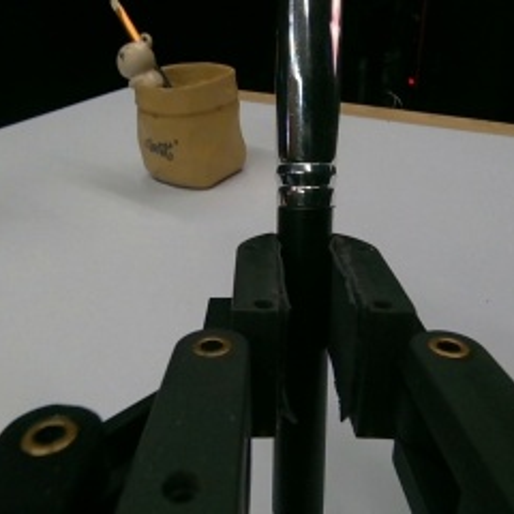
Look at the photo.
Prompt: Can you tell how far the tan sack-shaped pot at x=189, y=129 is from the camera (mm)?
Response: 327 mm

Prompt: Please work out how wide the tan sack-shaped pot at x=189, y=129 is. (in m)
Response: 0.078 m

